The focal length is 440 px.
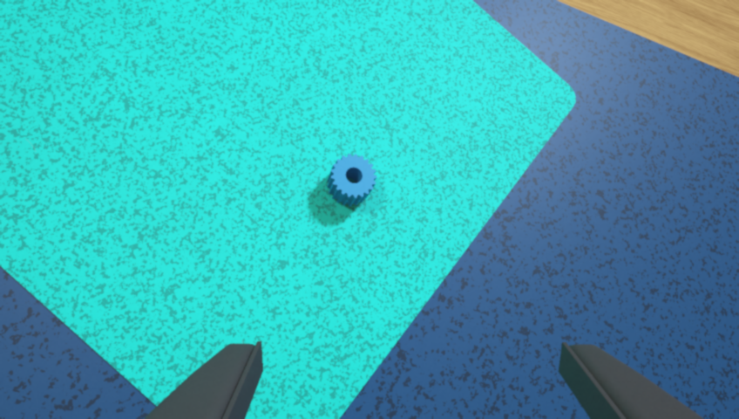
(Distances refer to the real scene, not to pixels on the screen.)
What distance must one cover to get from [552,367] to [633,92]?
0.748ft

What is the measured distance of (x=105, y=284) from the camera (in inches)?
9.18

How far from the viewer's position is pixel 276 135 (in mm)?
276

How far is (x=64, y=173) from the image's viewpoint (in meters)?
0.243

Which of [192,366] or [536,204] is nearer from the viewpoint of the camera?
[192,366]

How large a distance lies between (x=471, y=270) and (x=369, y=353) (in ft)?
0.275

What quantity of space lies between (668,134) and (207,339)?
0.366 m

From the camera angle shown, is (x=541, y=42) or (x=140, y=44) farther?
(x=541, y=42)

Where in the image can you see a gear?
(355, 173)

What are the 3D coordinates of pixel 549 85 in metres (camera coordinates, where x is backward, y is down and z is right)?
(-0.334, -0.094, 0.136)

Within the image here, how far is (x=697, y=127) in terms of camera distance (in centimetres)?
35.8

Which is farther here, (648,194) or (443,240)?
(648,194)

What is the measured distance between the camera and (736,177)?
35.3cm

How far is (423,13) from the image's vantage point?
0.326m

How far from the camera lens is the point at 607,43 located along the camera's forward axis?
36.0 cm

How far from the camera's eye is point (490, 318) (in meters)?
0.276

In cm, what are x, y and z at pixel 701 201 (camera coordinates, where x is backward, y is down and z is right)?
(-33.8, -0.6, 25.4)

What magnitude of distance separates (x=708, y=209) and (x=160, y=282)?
15.24 inches
